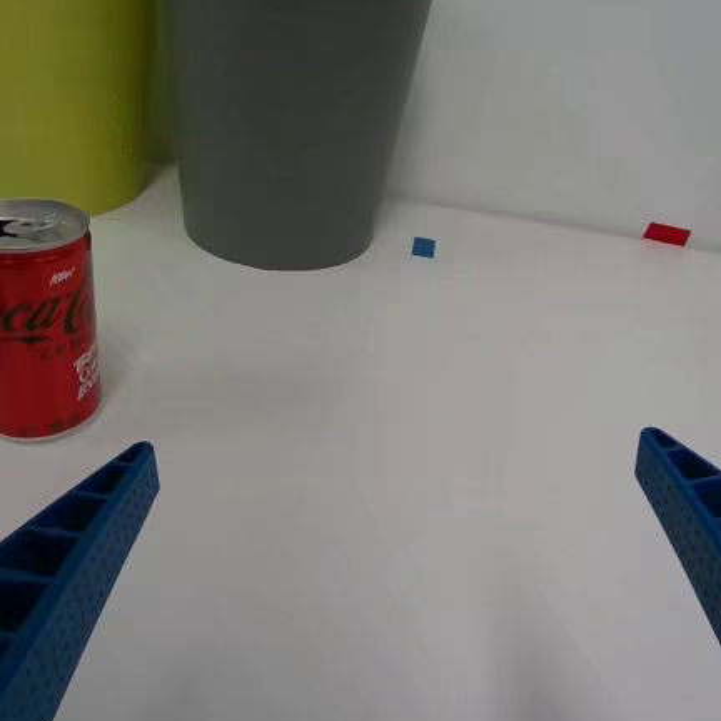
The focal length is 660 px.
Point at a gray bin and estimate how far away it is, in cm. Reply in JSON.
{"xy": [292, 94], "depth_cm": 42.4}
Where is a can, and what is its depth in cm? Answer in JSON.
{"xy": [49, 336], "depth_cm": 28.1}
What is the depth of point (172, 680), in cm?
22.2
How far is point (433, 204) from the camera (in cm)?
66.7
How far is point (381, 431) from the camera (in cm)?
35.1
